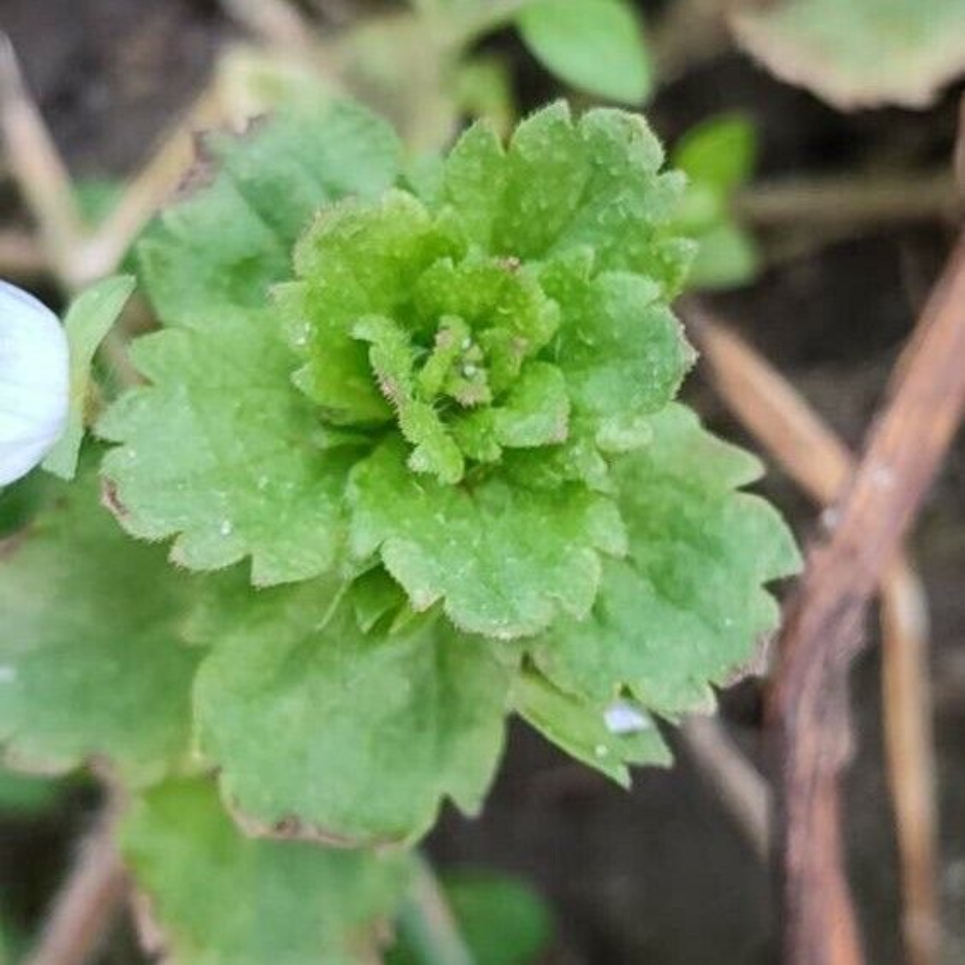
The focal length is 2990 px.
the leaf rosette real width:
24 mm
